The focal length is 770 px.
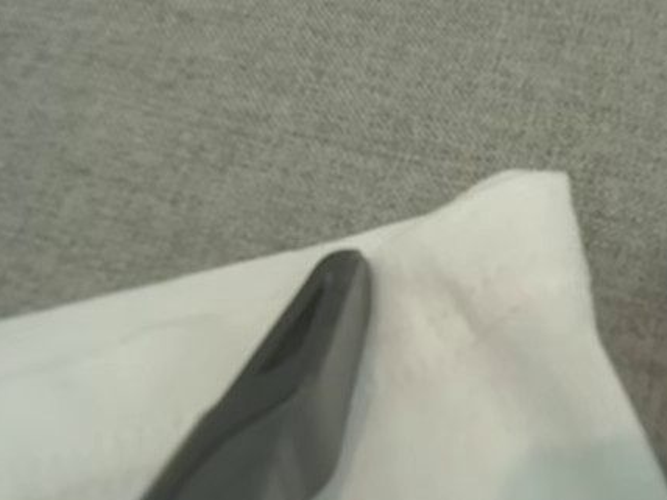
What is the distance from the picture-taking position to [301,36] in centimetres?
13.1

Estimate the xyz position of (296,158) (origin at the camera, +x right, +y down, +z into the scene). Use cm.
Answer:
(-0.5, -1.4, 12.0)

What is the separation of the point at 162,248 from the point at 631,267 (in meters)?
0.067

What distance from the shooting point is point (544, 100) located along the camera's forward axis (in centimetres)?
11.8

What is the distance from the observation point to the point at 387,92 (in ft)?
0.404

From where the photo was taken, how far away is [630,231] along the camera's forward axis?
0.345ft

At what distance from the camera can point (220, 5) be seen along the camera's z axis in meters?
0.137

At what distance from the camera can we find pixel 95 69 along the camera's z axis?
0.134m

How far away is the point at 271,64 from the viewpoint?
0.129 meters

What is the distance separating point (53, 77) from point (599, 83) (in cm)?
8.9

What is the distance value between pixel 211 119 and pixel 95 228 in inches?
0.92

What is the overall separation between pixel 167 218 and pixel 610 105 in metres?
0.069

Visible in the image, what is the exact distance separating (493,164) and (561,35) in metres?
0.029

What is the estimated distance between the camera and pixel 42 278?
118 millimetres

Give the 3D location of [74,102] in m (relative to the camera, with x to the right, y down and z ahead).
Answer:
(-0.040, -0.024, 0.132)

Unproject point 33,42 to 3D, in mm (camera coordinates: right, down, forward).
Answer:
(-49, -35, 139)

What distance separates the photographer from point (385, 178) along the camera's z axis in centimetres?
11.6

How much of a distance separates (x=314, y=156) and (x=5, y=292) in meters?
0.046
